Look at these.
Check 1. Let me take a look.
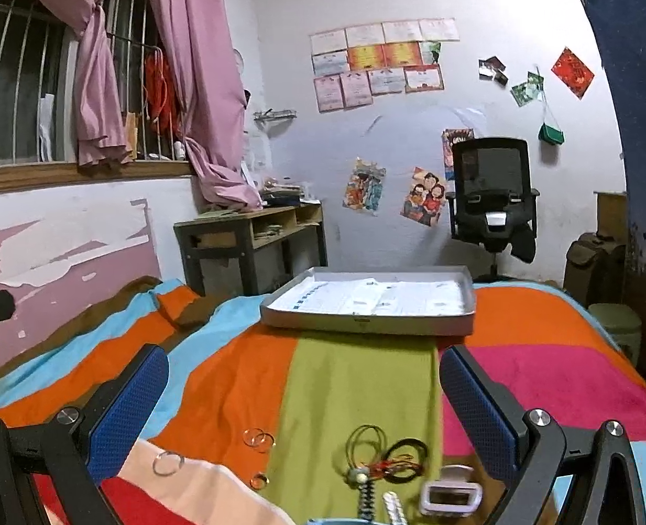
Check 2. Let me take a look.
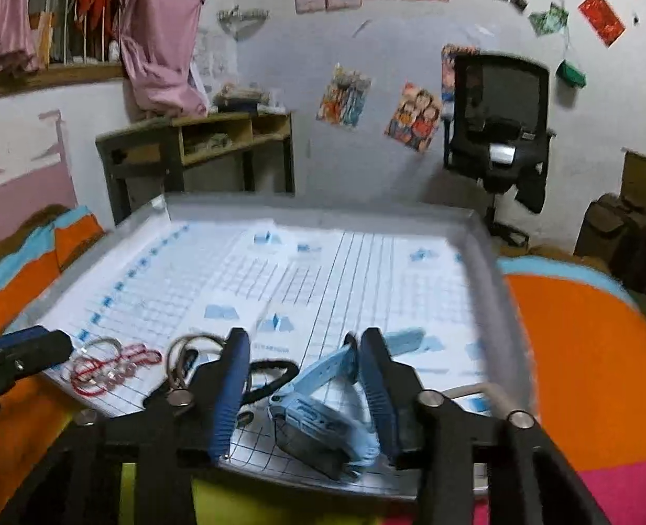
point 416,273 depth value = 0.26 m
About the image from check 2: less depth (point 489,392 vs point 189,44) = point 489,392
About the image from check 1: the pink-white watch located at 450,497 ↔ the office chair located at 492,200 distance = 1.66 m
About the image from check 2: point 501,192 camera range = 1.35 m
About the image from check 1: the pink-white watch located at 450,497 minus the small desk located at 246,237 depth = -1.07 m
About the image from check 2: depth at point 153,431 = 0.06 m
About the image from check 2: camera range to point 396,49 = 1.58 m
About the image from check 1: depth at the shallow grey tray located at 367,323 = 0.47 m
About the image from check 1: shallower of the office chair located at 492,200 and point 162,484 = point 162,484
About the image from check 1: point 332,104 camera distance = 2.22 m
